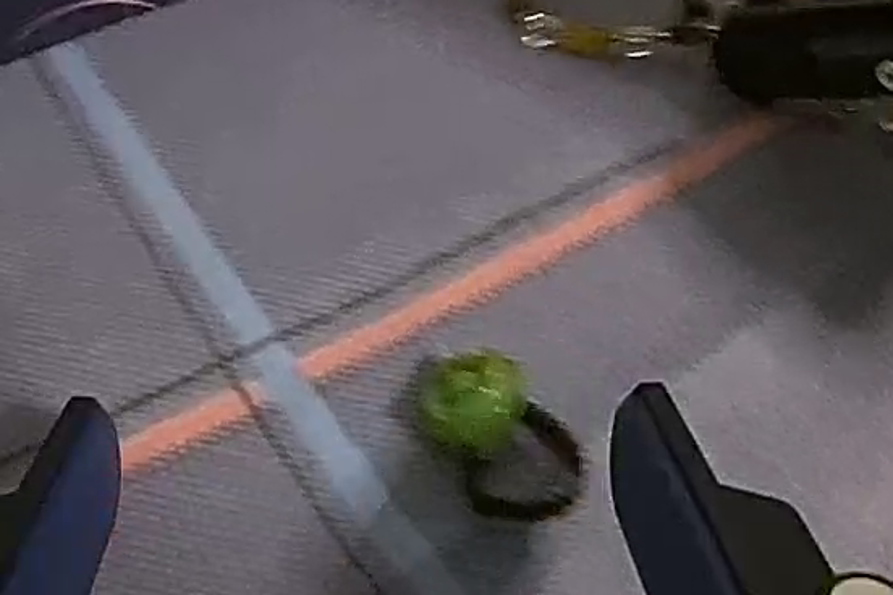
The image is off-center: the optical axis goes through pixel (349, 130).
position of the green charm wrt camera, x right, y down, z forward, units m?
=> (0.017, 0.032, 0.136)
